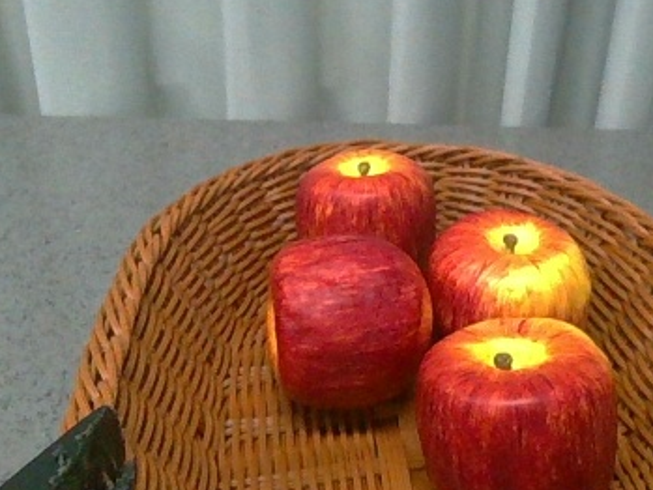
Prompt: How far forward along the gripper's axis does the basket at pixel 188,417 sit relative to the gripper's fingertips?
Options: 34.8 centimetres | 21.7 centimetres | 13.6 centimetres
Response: 13.6 centimetres

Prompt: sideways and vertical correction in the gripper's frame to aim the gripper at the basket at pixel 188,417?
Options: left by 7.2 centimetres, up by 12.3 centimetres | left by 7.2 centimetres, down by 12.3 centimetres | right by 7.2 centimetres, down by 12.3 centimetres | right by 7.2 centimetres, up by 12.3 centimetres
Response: left by 7.2 centimetres, down by 12.3 centimetres

